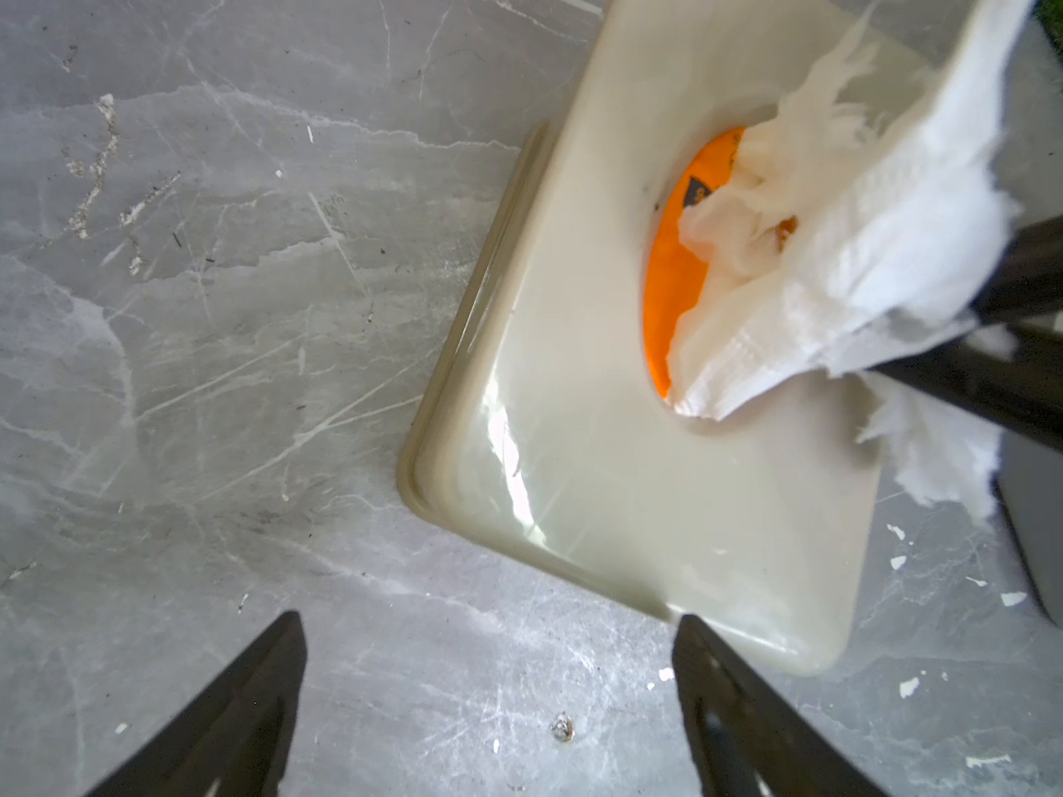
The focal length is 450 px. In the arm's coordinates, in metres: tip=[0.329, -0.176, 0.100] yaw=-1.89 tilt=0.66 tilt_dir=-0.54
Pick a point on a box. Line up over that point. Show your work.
Box: pixel (657, 442)
Going straight down, the gripper lands at: (445, 555)
Gap right in the picture ≈ 0.045 m
Gap up in the picture ≈ 0.039 m
Picture right, in the arm's axes = (cos(yaw), sin(yaw)) = (cos(-1.89), sin(-1.89)) = (-0.314, -0.949)
Picture up, in the arm's axes = (-sin(yaw), cos(yaw)) = (0.949, -0.314)
Move = gap right * picture right + gap up * picture up = 0.045 * (-0.314, -0.949) + 0.039 * (0.949, -0.314) = (0.023, -0.055) m
Target = tip + move = (0.329, -0.176) + (0.023, -0.055) = (0.352, -0.231) m
Distance to move = sqrt(0.023^2 + (-0.055)^2) = 0.060 m
Lined up already (within 0.02 m)? 0.060 >= 0.02, so no
